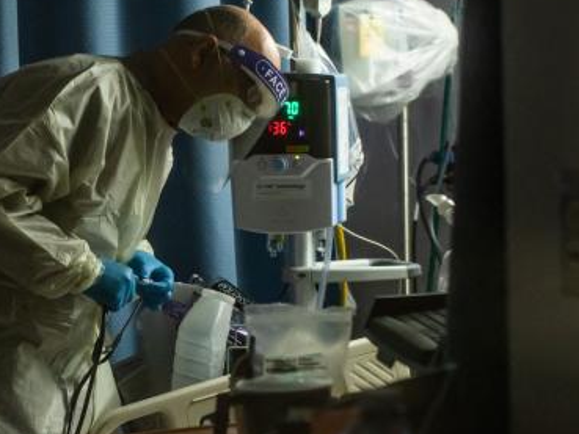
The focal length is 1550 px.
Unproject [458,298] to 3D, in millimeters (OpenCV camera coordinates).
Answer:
(167, 81, 1569)

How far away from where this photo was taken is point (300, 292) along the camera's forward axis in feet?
11.2

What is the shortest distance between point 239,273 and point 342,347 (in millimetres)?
1901

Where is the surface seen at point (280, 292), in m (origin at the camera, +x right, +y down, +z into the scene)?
(-0.02, 0.20, 4.09)

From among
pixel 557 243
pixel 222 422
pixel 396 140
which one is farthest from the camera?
pixel 396 140

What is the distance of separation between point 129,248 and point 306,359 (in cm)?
99

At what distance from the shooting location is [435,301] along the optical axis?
209 cm

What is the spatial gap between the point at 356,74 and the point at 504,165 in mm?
2137

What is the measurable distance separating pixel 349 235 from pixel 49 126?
1857mm

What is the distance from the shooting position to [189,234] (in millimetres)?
3716

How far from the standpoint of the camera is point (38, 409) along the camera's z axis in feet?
9.14

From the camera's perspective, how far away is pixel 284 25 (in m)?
3.89

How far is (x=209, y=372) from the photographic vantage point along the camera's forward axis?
294 centimetres

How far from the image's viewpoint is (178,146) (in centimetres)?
369

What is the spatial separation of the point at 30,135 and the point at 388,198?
75.5 inches

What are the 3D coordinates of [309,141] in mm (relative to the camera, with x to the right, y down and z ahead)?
(40, -153, 3188)

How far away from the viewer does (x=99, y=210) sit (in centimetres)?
285

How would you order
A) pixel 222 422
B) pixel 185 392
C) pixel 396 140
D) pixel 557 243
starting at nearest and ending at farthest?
pixel 557 243, pixel 222 422, pixel 185 392, pixel 396 140

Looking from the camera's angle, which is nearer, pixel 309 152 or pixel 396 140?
pixel 309 152

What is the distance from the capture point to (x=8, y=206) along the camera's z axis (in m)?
2.67

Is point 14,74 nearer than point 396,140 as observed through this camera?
Yes

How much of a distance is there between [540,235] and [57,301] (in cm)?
150

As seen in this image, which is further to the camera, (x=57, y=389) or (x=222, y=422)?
(x=57, y=389)
